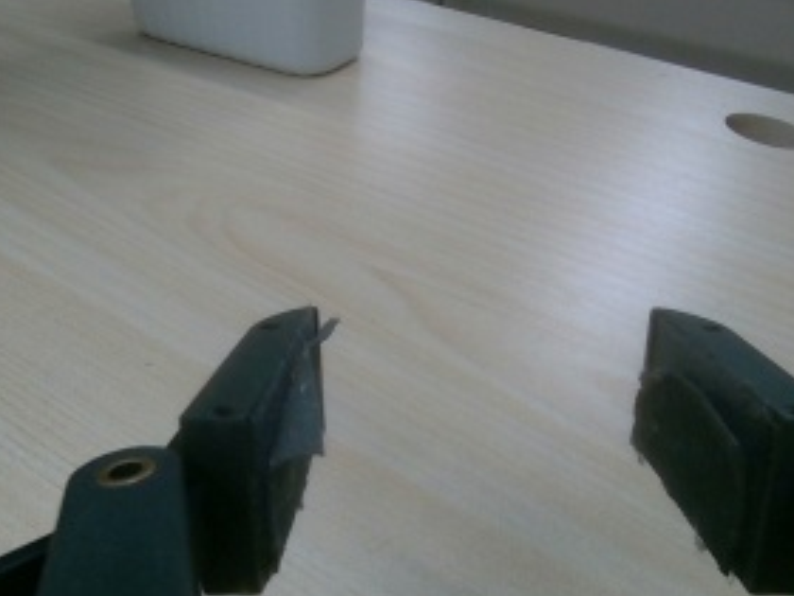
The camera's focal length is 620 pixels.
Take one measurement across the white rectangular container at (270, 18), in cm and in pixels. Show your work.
Actual size ≈ 14.3 cm
Edges: (137, 21), (361, 21)
Size in pixels = 361 - 137 = 224 px
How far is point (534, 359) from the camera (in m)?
0.197
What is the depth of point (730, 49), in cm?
143.4
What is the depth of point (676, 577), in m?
0.144
